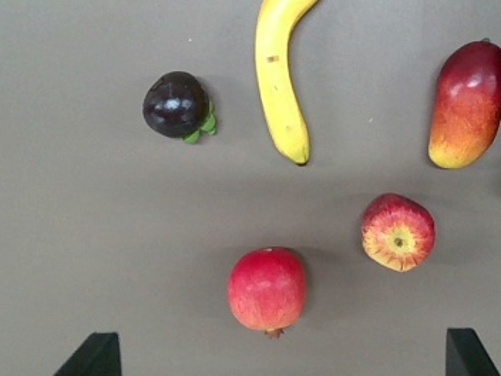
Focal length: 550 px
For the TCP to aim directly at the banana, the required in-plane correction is 1.1 in left and 3.8 in up.
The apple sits 13.5 in from the gripper's fingertips.
